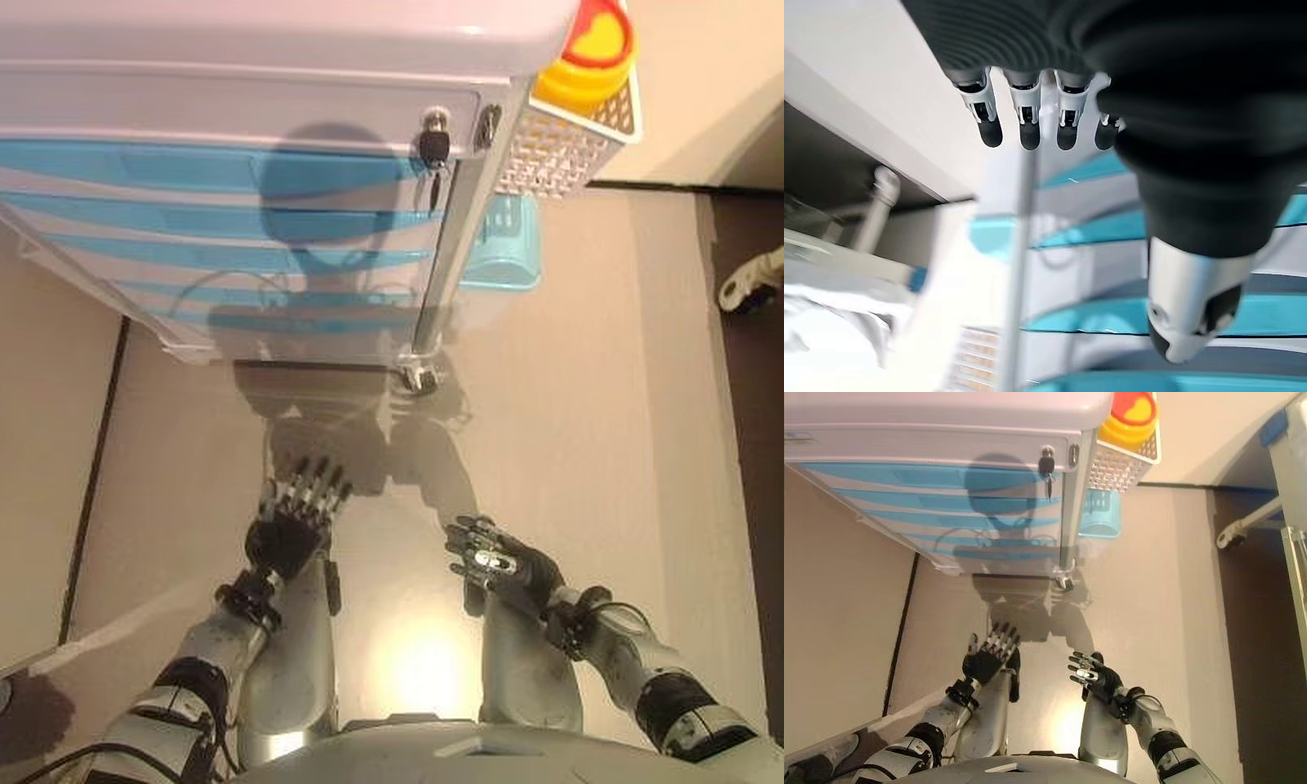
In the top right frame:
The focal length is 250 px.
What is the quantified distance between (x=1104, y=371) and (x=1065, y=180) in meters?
0.267

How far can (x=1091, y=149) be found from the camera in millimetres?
417

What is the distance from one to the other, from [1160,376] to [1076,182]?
26.5 cm

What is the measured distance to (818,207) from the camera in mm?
1290

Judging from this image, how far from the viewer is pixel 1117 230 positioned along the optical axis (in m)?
0.323

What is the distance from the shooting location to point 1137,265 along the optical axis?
0.963 ft

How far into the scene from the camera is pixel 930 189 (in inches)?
44.74

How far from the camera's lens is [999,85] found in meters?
0.722

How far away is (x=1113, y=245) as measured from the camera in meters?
0.319

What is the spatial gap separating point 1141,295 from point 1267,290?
0.107 m

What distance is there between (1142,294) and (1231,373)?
0.091 meters

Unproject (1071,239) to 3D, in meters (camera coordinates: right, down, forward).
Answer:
(0.042, 0.033, 0.352)

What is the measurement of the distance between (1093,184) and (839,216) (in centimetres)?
152.0

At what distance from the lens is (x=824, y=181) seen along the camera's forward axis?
111.1cm

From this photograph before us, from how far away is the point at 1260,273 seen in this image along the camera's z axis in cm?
23.8

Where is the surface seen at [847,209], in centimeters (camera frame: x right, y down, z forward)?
(-98.3, -3.4, 129.9)

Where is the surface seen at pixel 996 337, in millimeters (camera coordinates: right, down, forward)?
(-172, 461, 964)
